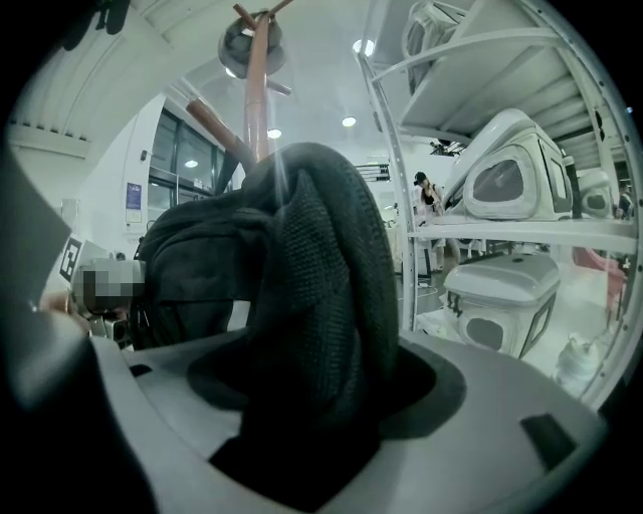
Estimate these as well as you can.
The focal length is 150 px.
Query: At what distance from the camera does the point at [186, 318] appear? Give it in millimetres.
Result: 126 millimetres
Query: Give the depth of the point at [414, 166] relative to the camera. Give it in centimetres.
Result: 398.2 centimetres
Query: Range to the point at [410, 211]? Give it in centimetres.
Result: 47.4 centimetres
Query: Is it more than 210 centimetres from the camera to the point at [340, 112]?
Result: yes
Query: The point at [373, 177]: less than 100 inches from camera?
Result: no
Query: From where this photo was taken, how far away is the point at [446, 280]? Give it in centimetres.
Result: 48.7 centimetres
